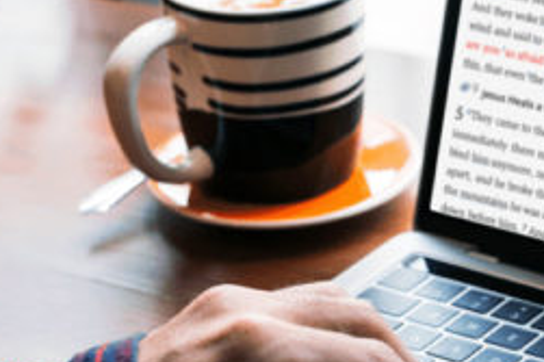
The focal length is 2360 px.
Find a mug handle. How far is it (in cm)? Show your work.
Location: (128, 109)
Edges: (128, 35), (163, 181)
Span in pixels = √((163 - 128)² + (181 - 35)²) = 150 px
Real span ≈ 6.3 cm
Distance = focal length · real span / span in pixels = 2360 · 6.3 / 150 = 99.1 cm
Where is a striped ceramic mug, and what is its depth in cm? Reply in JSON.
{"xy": [252, 72], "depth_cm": 100.6}
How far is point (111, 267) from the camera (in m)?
1.01
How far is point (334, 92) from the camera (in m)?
1.03
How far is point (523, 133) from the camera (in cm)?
96.4
